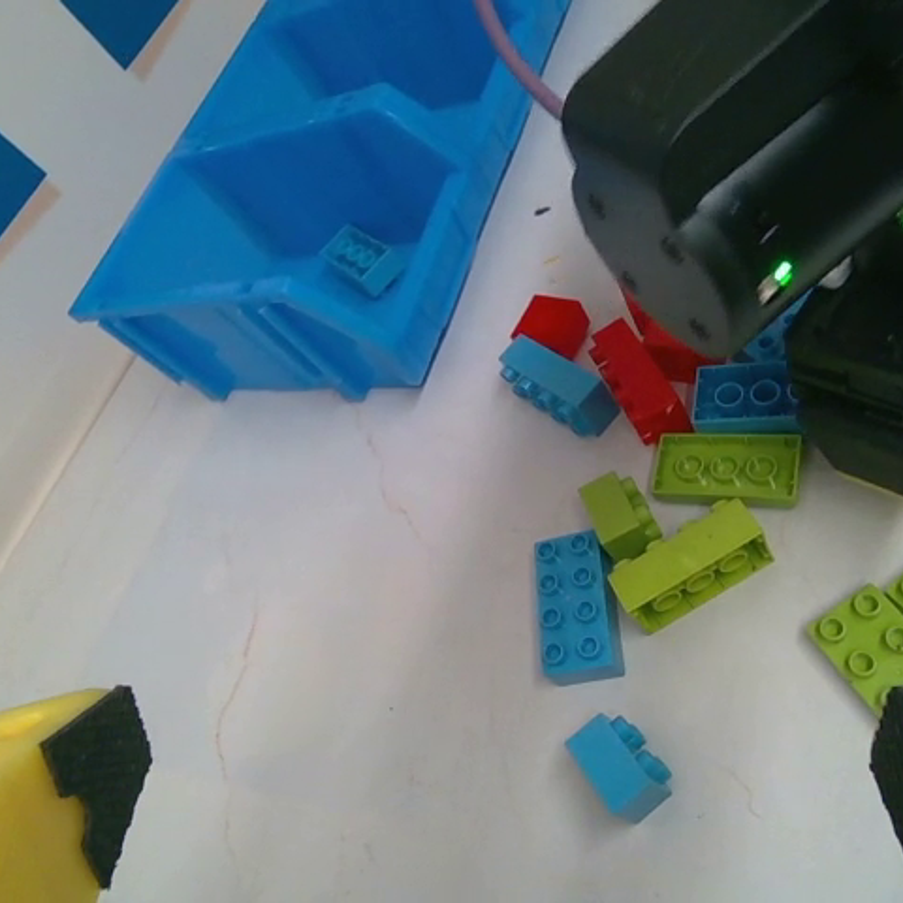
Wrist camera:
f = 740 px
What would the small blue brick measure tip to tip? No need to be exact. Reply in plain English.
The longest visible dimension of the small blue brick is 4cm.
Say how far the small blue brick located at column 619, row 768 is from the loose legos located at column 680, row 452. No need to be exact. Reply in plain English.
The distance of the small blue brick from the loose legos is about 15cm.
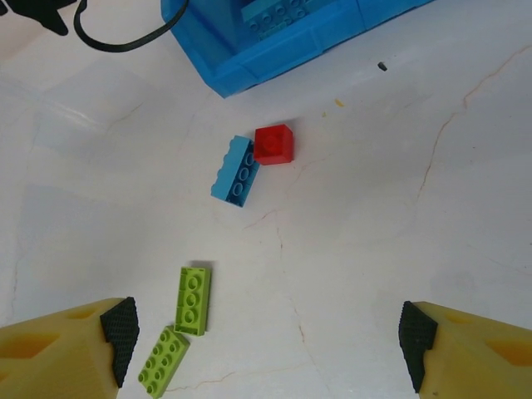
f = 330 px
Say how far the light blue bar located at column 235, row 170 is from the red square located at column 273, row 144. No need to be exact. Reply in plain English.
The distance of the light blue bar from the red square is about 4cm.
